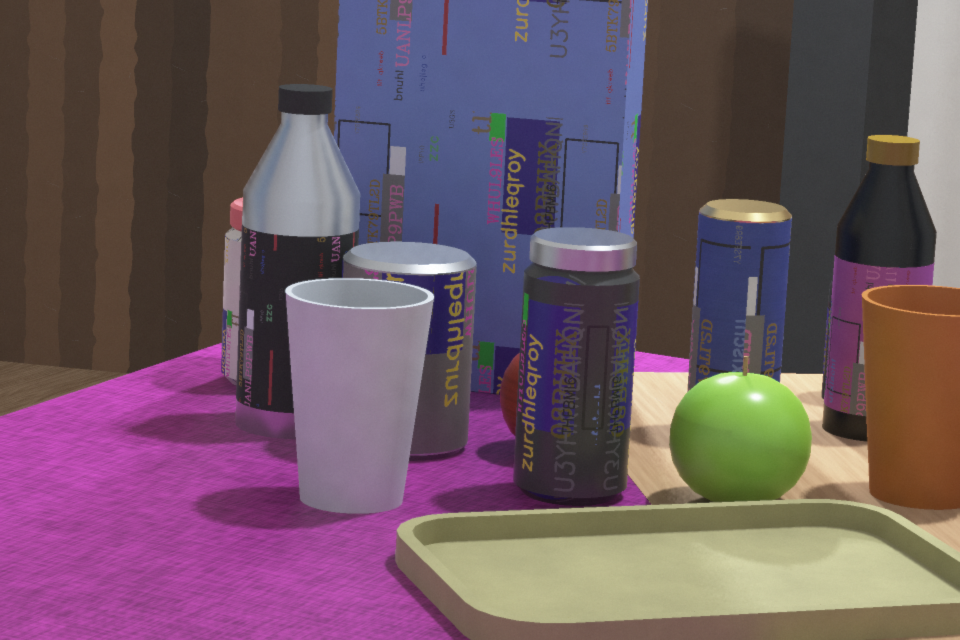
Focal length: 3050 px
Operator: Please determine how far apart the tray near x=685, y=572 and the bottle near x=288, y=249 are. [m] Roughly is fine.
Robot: 0.3 m
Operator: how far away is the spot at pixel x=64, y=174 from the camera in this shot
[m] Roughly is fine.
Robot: 5.2 m
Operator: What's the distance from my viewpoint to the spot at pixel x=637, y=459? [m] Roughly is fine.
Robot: 1.7 m
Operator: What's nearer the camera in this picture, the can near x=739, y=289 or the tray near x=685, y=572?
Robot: the tray
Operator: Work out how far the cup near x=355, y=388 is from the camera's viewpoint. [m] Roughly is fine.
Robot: 1.5 m
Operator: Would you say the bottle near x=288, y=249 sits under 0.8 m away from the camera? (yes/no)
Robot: no
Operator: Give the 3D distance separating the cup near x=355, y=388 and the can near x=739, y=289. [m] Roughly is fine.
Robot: 0.3 m
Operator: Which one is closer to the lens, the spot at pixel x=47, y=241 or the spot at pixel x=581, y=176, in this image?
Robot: the spot at pixel x=581, y=176
